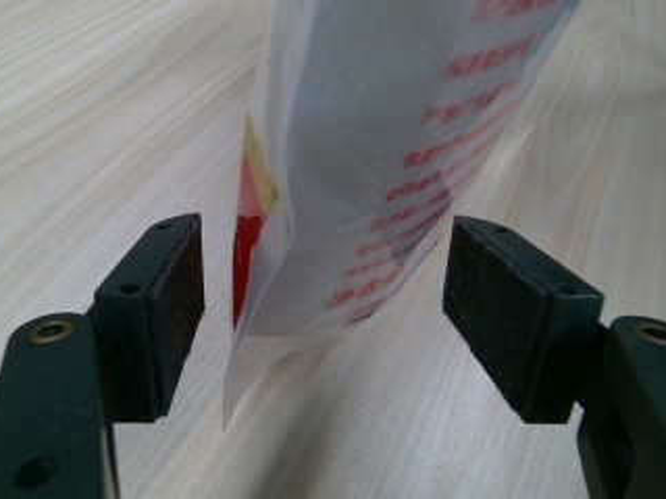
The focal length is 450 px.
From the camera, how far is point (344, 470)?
0.127 meters

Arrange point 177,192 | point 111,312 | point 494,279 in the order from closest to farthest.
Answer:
point 111,312 → point 494,279 → point 177,192

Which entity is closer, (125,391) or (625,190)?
(125,391)

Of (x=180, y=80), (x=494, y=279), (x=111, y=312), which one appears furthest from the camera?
(x=180, y=80)

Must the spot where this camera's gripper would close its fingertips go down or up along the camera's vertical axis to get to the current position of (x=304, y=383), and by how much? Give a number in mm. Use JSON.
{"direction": "down", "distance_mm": 39}

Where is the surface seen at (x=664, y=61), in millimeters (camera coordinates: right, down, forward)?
(218, -124, 316)

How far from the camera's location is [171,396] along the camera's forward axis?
0.080 metres

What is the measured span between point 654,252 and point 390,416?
14.6 centimetres

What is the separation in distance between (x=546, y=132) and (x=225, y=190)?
0.170 m

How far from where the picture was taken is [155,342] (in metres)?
0.073

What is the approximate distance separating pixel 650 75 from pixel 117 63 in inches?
12.45

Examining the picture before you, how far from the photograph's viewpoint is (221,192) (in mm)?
176

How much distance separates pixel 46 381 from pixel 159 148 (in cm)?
14.3

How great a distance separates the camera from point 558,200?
0.212 m

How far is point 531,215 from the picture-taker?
8.01 inches

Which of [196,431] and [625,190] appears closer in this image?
[196,431]

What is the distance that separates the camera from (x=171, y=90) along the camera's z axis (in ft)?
0.673

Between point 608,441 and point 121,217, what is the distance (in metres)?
0.153

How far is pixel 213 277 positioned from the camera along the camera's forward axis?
15.3 cm

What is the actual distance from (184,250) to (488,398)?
0.110 meters

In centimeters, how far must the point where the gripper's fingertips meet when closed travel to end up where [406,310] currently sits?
5.9

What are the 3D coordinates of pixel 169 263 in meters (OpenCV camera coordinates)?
(-0.031, 0.003, 0.082)

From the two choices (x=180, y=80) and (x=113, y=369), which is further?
(x=180, y=80)

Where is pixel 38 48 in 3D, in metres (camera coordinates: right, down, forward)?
(-0.141, -0.097, 0.204)

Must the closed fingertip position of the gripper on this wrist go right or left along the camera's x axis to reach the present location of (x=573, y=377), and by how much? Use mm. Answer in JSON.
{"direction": "right", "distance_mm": 40}

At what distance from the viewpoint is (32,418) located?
0.051 meters

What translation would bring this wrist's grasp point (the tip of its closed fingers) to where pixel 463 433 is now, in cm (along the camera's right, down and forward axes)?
(3.9, 5.4, 2.9)
